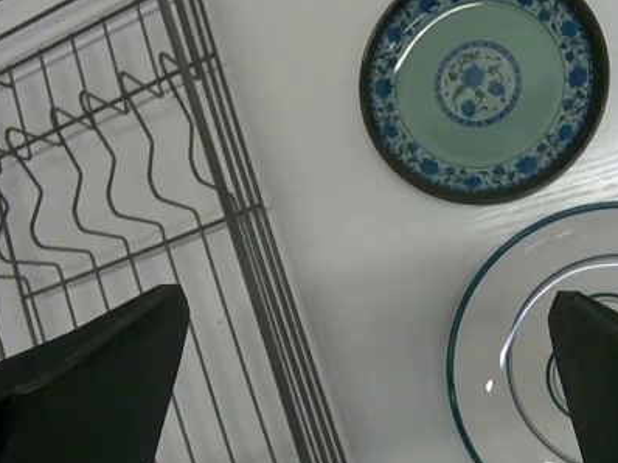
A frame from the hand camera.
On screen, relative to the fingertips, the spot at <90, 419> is lower.
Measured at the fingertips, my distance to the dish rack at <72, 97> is 40 centimetres.
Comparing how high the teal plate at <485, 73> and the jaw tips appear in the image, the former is higher.
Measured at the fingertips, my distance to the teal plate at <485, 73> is 27 centimetres.
